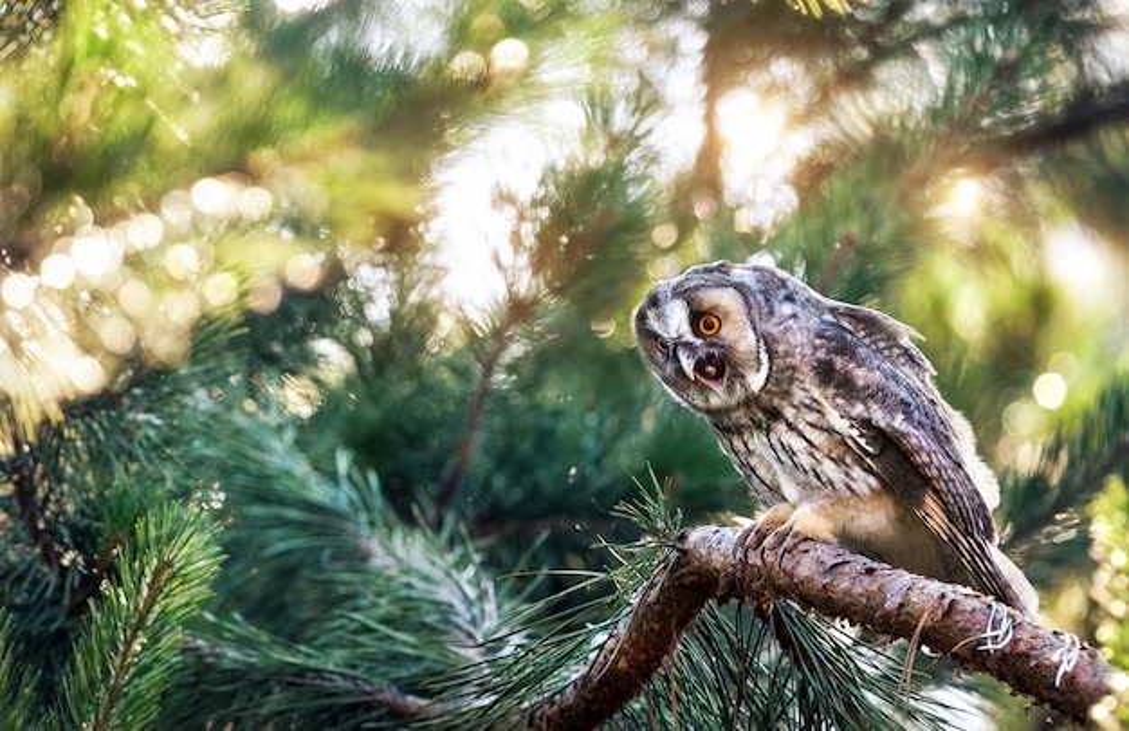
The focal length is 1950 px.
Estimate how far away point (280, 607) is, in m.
1.462
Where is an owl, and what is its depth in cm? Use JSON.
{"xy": [830, 421], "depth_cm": 118.8}
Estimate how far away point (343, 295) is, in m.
1.552
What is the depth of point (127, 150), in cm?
109.3
